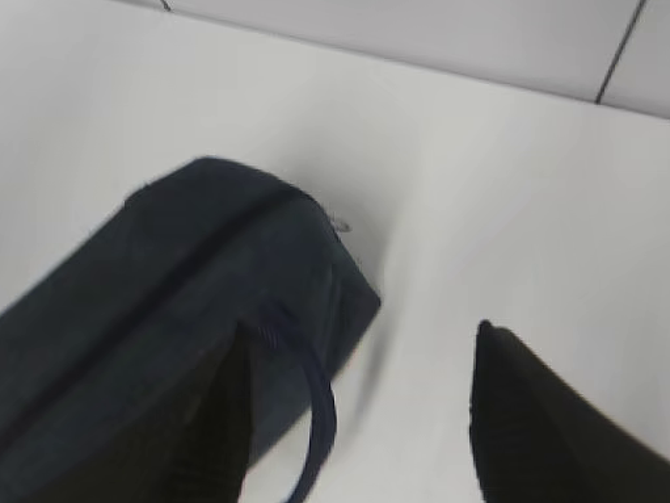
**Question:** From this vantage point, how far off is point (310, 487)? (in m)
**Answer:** 0.418 m

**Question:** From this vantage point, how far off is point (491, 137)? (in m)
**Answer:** 0.527 m

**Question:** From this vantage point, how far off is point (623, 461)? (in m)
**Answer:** 0.076 m

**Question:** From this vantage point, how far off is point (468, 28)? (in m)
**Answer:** 0.484 m

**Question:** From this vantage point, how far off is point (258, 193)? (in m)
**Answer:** 0.366 m

